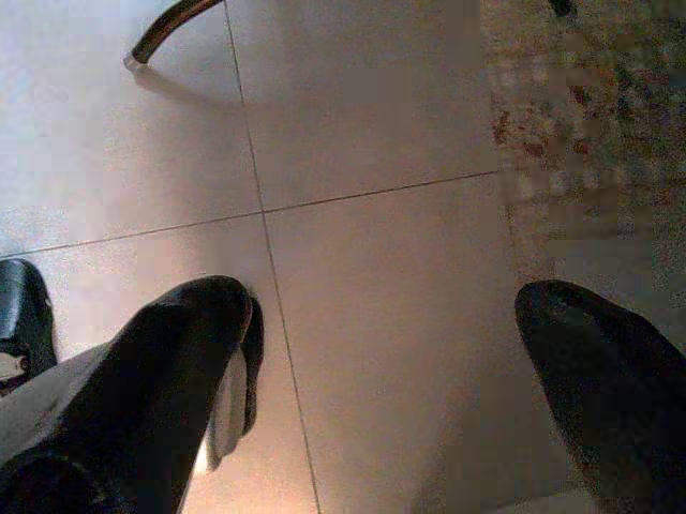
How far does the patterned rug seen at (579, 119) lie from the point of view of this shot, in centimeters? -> 69.0 cm.
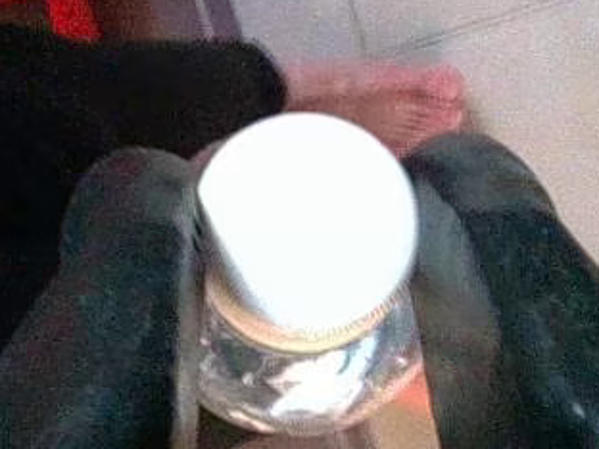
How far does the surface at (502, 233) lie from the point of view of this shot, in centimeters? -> 7.5 cm.
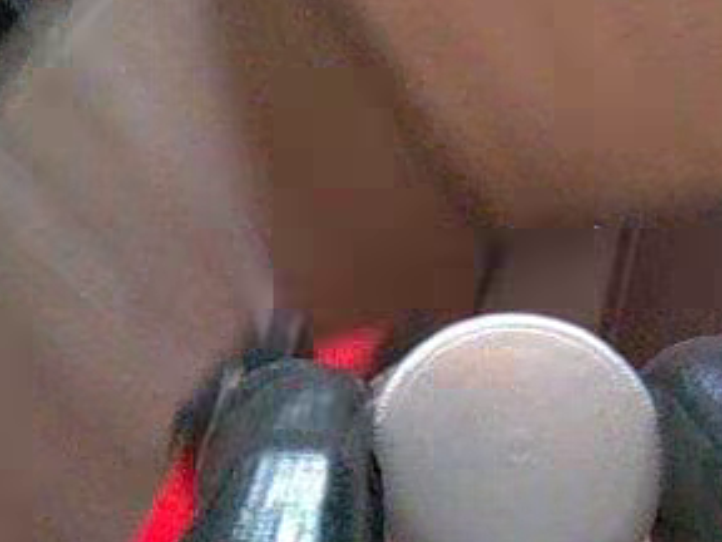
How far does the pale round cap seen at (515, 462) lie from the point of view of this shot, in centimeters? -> 8.9 cm.
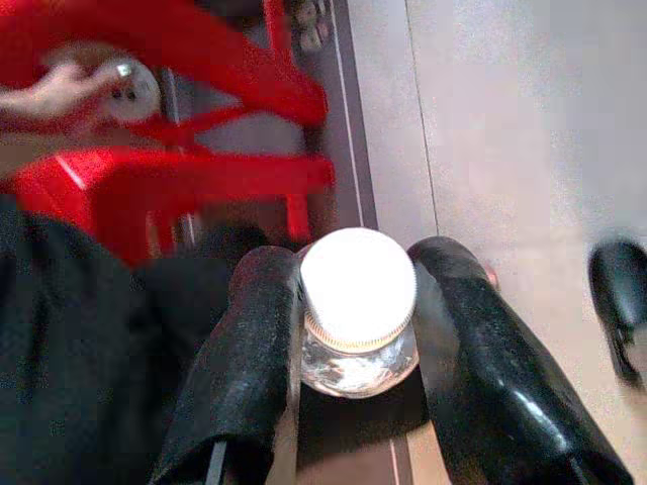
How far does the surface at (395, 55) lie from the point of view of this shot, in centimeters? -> 71.4 cm.
